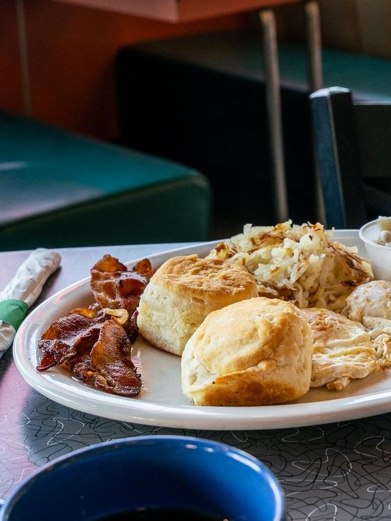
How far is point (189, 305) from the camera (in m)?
0.879
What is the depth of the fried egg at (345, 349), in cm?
84.7
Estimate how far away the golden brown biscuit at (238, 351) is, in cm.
78.3
